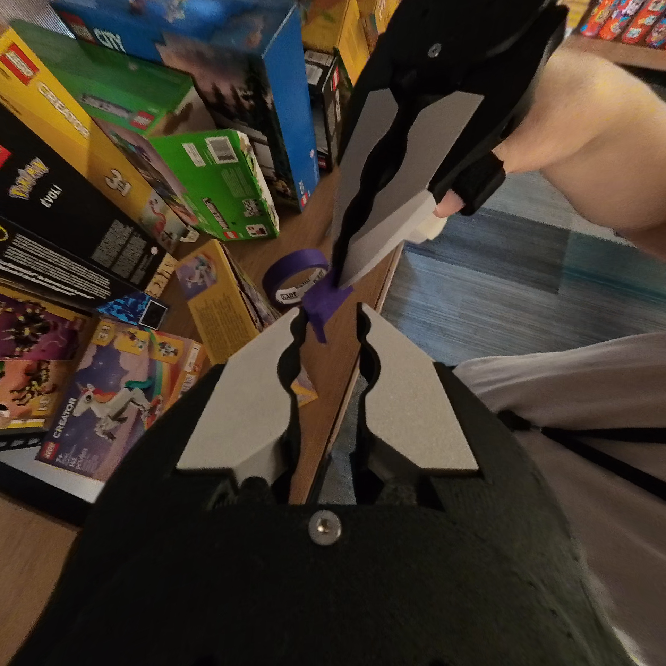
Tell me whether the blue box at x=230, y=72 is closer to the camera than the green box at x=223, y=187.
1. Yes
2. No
1

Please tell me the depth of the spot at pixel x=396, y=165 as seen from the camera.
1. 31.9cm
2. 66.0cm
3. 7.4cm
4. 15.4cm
4

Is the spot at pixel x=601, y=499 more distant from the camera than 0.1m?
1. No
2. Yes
2

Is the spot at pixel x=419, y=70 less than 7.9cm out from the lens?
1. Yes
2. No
2

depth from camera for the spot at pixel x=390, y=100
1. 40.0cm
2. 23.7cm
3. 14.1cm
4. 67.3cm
3

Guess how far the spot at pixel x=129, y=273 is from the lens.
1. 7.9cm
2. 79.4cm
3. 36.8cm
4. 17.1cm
3

